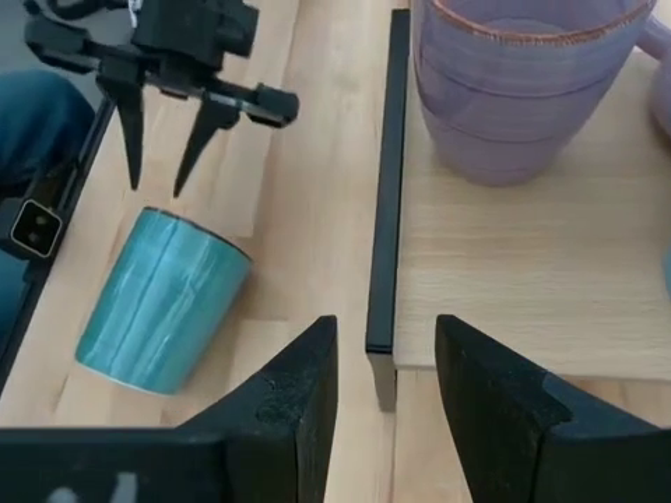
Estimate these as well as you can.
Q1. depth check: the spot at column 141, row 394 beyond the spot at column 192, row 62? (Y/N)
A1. Y

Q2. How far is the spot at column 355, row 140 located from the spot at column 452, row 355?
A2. 15.2 inches

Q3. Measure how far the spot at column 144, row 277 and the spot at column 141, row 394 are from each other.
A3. 4.5 inches

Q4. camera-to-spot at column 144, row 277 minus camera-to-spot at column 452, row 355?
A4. 8.8 inches

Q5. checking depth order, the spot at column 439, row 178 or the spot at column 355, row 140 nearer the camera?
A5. the spot at column 439, row 178

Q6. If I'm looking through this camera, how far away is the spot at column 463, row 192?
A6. 9.5 inches

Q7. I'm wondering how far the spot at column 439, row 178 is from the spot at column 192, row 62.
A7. 7.4 inches

